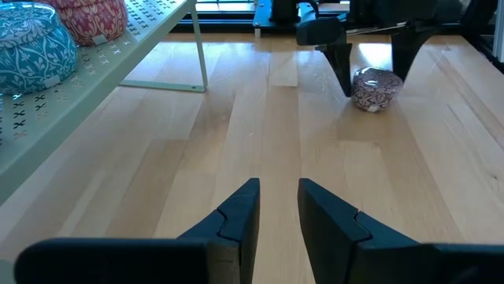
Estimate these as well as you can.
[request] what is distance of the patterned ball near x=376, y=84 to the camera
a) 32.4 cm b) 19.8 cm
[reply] a)
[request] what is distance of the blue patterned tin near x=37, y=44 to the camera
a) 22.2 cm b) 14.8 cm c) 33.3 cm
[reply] b)
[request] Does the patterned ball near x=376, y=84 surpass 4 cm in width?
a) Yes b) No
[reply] a)
